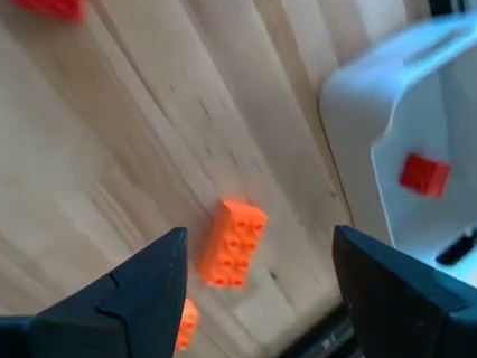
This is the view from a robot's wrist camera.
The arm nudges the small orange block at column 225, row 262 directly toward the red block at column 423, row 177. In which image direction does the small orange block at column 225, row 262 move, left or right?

right

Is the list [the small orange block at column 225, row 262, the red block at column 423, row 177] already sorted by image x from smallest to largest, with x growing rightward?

yes

